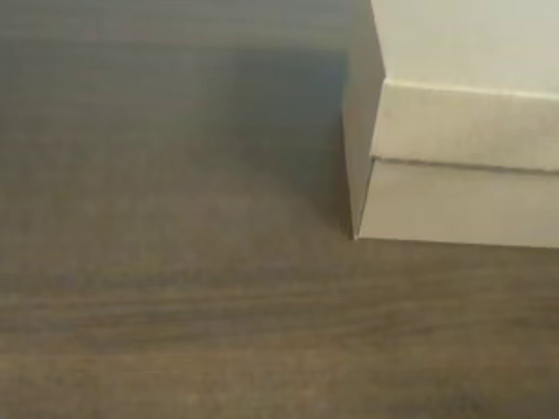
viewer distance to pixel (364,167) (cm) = 31
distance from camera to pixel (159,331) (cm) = 28
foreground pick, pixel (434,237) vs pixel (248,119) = pixel (434,237)
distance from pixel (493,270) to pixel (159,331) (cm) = 18
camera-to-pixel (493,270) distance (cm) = 32
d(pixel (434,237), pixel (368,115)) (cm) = 8
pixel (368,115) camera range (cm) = 30
